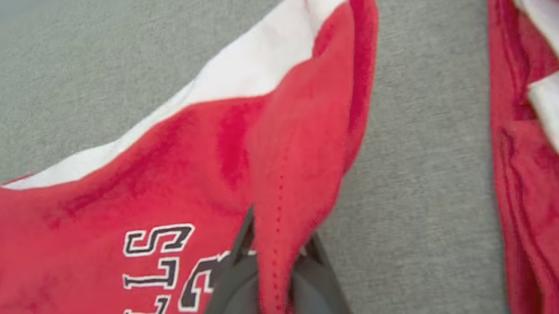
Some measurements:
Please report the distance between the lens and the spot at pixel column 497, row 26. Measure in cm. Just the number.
16.6
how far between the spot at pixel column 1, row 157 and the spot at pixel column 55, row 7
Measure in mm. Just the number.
136
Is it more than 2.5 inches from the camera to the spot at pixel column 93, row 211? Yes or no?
Yes.
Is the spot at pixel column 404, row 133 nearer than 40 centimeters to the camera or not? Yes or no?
Yes.
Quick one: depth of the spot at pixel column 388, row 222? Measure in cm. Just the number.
14.6
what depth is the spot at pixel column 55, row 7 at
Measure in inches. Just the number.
11.1
